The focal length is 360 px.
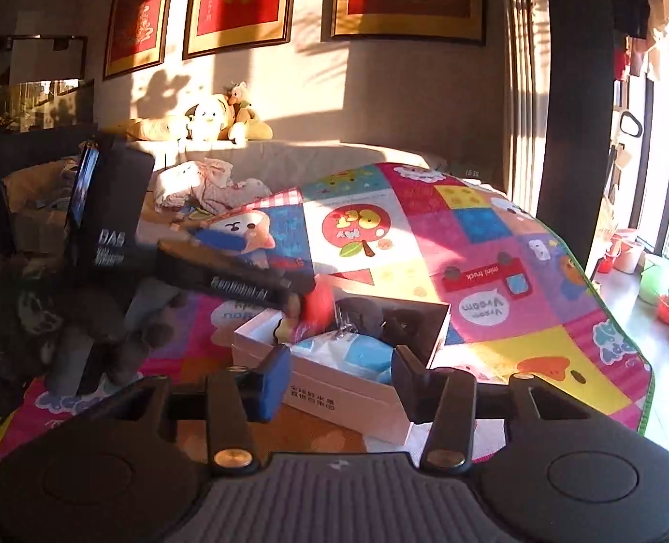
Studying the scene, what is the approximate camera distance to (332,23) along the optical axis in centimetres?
136.3

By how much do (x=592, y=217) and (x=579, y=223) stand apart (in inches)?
2.23

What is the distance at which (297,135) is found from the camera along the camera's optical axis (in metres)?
1.605

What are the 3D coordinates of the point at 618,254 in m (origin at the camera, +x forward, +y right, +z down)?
(2.428, 2.484, -0.137)

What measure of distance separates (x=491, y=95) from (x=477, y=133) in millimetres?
178

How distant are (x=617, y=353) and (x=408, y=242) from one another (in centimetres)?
42.3

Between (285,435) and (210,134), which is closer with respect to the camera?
(285,435)

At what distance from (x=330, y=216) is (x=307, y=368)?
42.8 centimetres

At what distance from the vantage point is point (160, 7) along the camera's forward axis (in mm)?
1606

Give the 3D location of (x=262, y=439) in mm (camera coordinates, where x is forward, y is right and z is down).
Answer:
(310, -68, 159)

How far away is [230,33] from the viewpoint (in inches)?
60.32

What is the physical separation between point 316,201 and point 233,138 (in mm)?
978

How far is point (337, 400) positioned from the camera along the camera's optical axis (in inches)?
12.59

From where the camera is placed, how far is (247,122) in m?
1.482

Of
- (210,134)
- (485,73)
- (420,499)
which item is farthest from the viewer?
(210,134)

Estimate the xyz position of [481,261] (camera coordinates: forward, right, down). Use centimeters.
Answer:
(60.2, 25.9, -1.8)

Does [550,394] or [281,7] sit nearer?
[550,394]

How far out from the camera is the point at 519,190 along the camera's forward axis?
0.995 meters

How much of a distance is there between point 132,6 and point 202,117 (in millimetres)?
1230

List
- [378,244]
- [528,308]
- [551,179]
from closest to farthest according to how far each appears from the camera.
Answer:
[528,308]
[378,244]
[551,179]

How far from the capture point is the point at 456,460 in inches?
2.18

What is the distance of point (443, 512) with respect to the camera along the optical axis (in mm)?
43

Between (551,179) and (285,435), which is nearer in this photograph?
(285,435)
